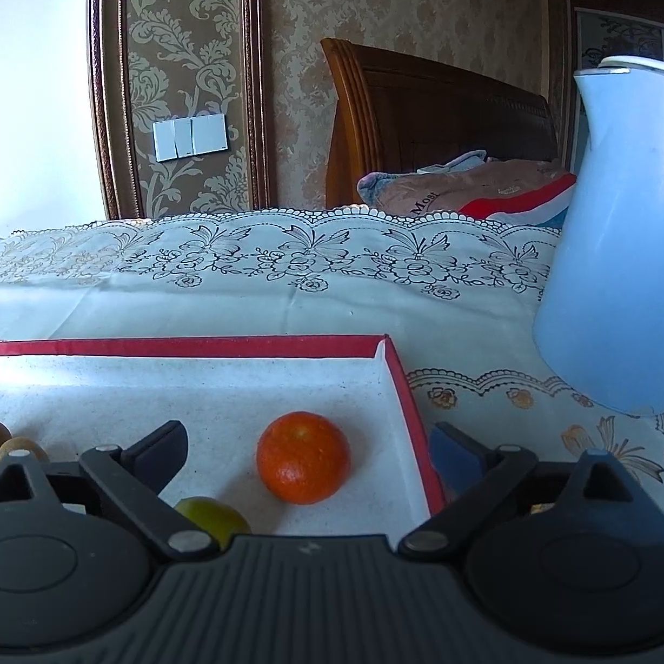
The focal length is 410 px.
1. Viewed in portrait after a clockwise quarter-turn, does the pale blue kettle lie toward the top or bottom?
Bottom.
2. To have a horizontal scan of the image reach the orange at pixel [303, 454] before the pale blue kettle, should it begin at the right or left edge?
Left.
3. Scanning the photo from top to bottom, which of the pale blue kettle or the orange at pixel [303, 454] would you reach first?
The pale blue kettle.
